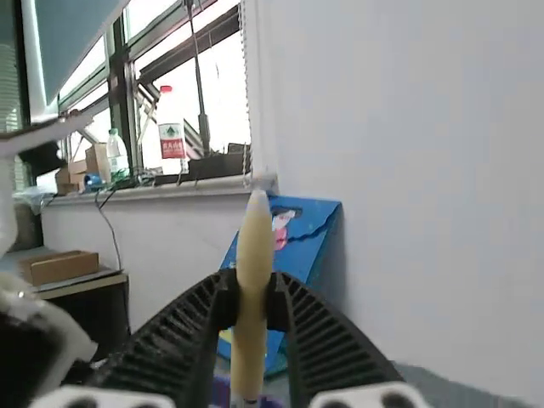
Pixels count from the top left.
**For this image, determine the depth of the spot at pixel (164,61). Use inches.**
Depth: 48.9 inches.

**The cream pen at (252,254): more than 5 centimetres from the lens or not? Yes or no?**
yes

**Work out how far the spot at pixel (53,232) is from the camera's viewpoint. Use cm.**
It's roughly 174.5 centimetres from the lens.

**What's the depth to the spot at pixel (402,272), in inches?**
Around 19.1 inches.

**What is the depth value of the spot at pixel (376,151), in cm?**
49.9 centimetres.

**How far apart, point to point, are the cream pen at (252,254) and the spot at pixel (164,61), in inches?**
It comes to 50.1 inches.

